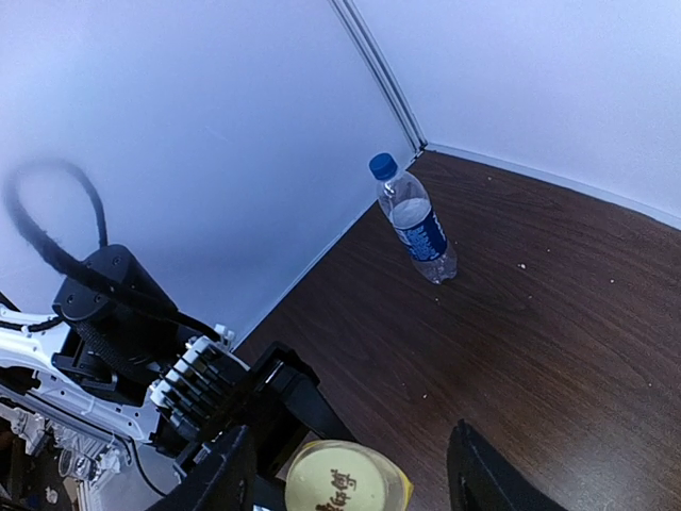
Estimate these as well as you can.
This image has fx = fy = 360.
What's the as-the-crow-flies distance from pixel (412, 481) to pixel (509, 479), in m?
0.402 metres

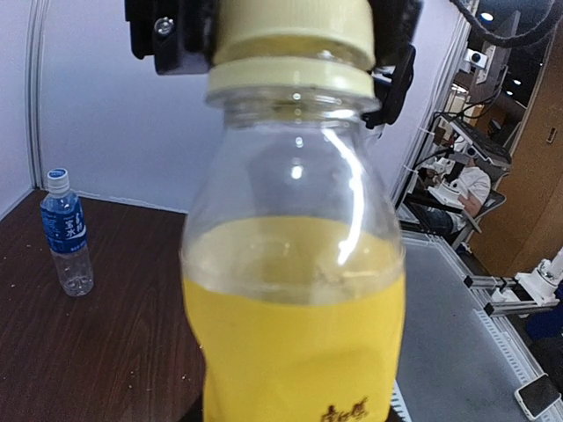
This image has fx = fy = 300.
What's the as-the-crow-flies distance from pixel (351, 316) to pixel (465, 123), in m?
0.799 metres

